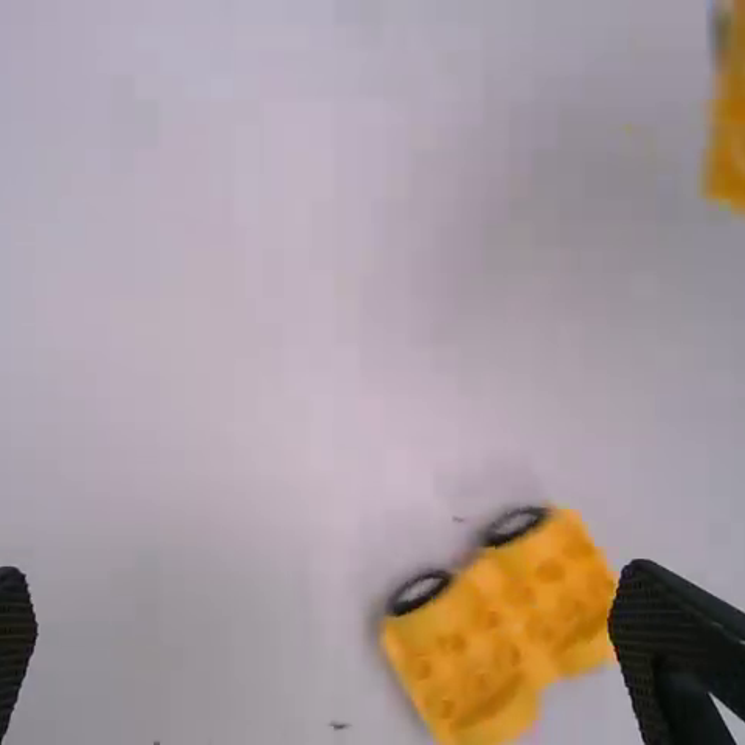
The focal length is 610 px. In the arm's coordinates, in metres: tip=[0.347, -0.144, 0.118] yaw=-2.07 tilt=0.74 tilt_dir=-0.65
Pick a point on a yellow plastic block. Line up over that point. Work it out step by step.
Yellow plastic block: at (480, 637)
Where the gripper would land: (273, 569)
Error right in the image ≈ 0.077 m
Error up in the image ≈ -0.025 m
Image right, in the arm's axes = (cos(yaw), sin(yaw)) = (cos(-2.07), sin(-2.07)) = (-0.479, -0.878)
Image up, in the arm's axes = (-sin(yaw), cos(yaw)) = (0.878, -0.479)
Move = error right × image right + error up × image up = 0.077 × (-0.479, -0.878) + (-0.025) × (0.878, -0.479) = (-0.059, -0.056) m
New position = tip + move = (0.347, -0.144) + (-0.059, -0.056) = (0.288, -0.200) m
Distance to move = √((-0.059)² + (-0.056)²) = 0.081 m
Already lined up (within 0.02 m)? 0.081 ≥ 0.02, so no
